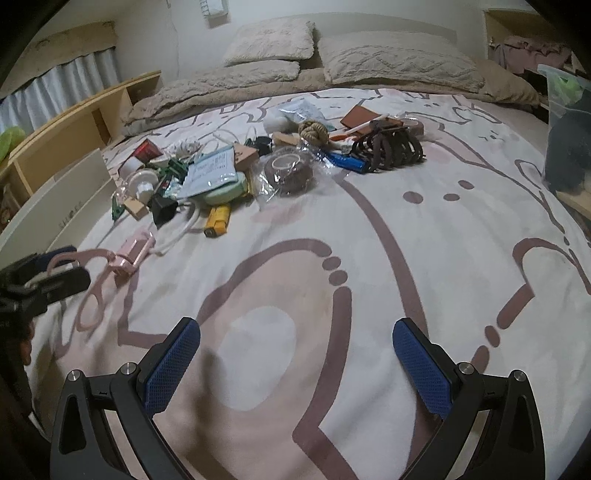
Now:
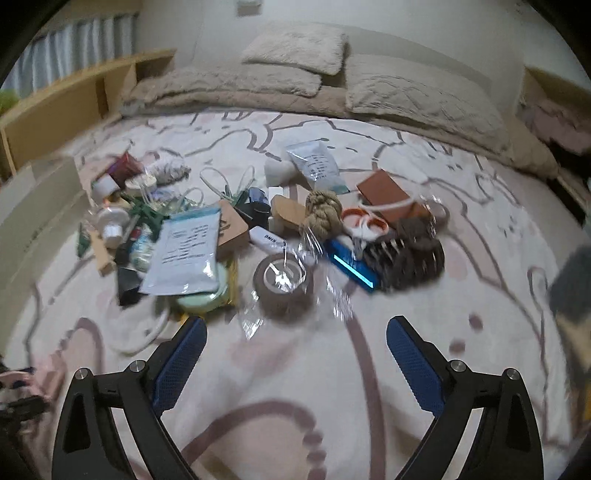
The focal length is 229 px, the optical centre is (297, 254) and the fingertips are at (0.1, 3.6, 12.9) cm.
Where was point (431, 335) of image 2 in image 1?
[423, 191]
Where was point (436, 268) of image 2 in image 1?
[415, 153]
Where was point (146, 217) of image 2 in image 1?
[173, 171]
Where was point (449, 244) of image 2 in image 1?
[428, 145]
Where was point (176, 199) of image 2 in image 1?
[195, 156]
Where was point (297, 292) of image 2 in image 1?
[298, 166]
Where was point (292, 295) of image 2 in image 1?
[294, 167]
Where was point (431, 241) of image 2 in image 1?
[404, 132]
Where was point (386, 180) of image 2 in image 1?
[361, 110]
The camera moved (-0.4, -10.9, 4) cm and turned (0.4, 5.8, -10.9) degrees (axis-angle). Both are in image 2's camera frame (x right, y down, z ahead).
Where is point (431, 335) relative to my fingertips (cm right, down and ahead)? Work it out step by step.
Match in image 1: (423, 191)
Lens distortion: too large to triangulate
Depth ~ 16.5 cm
Right of the camera ~ 11.6 cm
Down from the camera ~ 7.1 cm
From the fingertips = (right, down, depth) - fingertips = (11.6, 7.1, 16.5) - (0.1, 3.6, 12.9) = (11.5, 3.5, 3.6) cm
If I closed now, would that point be between the fingertips? no
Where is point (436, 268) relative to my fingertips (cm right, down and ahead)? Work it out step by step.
Match in image 1: (415, 153)
Lens distortion: too large to triangulate
Depth ~ 20.0 cm
Right of the camera ~ 14.0 cm
Down from the camera ~ 1.5 cm
From the fingertips = (right, down, depth) - fingertips = (14.0, 1.5, 20.0) - (0.1, 3.6, 12.9) = (13.9, -2.1, 7.1) cm
If I closed now, would that point be between the fingertips? no
